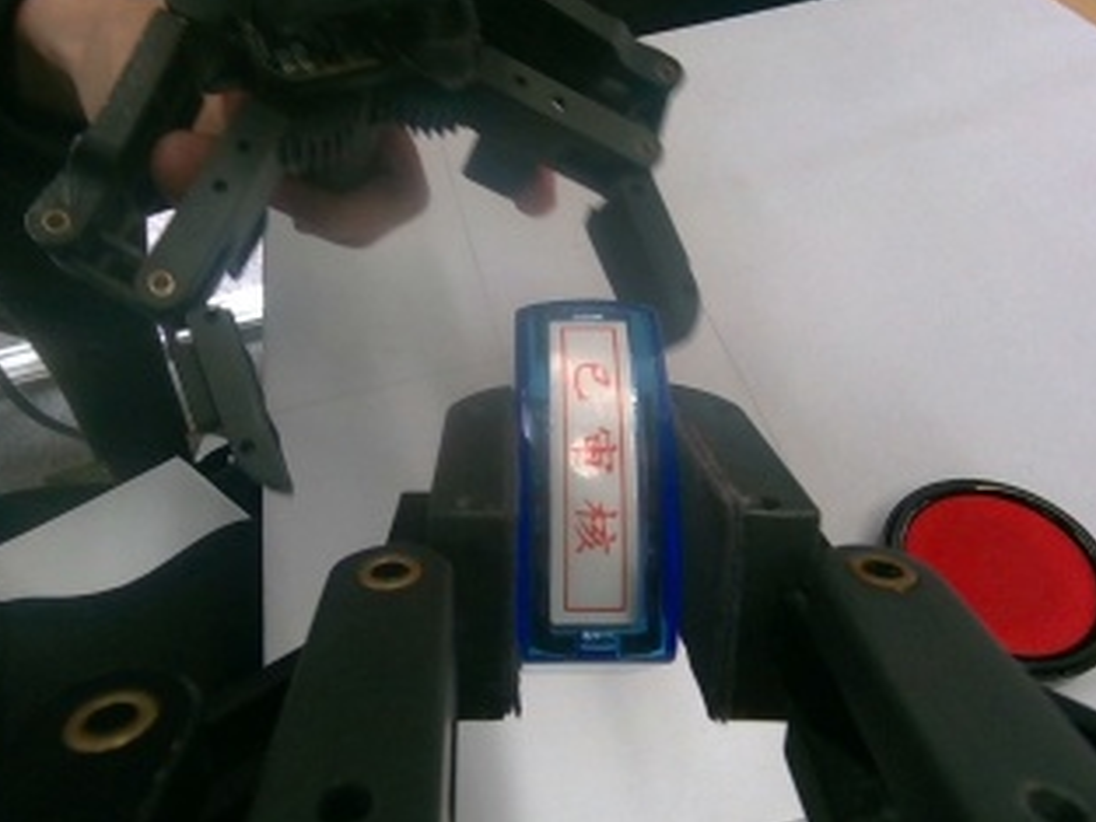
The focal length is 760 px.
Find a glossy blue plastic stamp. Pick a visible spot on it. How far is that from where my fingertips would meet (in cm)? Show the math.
Where the fingertips would meet: pixel (580, 452), depth ≈ 11.2 cm
Glossy blue plastic stamp: pixel (597, 522), depth ≈ 9.3 cm
Ahead = object depth - fingertip depth = 9.3 - 11.2 = -1.9 cm
Right of the fingertips ≈ 0.0 cm
Down from the fingertips ≈ 0.7 cm
Total distance = √(ahead² + right² + down²) = √((-1.9)² + 0.0² + 0.7²) = 2.0 cm
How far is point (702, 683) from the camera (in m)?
0.084
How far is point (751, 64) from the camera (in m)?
0.457
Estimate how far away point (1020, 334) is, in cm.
31.3
